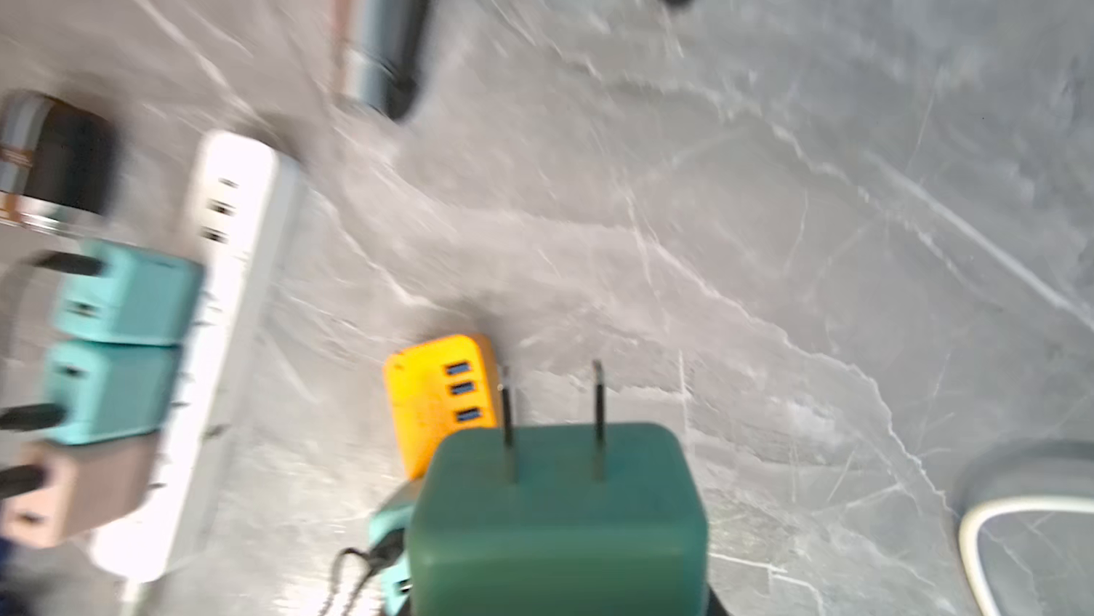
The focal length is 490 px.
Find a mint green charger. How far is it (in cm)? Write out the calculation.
Position in the image: (557, 566)
Endpoints: (411, 589), (706, 589)
Span in the image = 706 - 411 = 295 px
Real span ~ 4.1 cm
Distance from the camera = focal length * real span / span in the image = 490 * 4.1 / 295 = 6.8 cm
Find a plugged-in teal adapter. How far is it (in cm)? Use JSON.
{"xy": [130, 305], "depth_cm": 22.0}
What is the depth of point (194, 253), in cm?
26.0
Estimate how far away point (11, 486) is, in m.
0.200
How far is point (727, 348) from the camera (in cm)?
26.4
